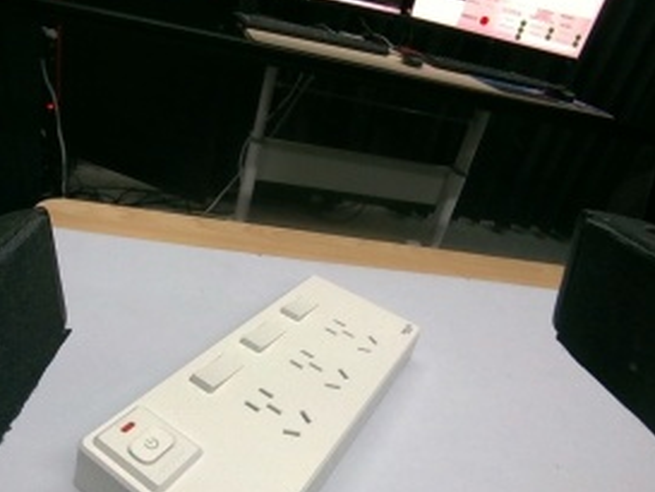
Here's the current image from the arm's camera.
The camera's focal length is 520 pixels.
* **shallower of the point at [538, 246] and the point at [447, 462]:** the point at [447, 462]
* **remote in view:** N
* **sensor-to-point at [13, 90] distance:** 1.187m
* **power strip pixel:** [253, 402]
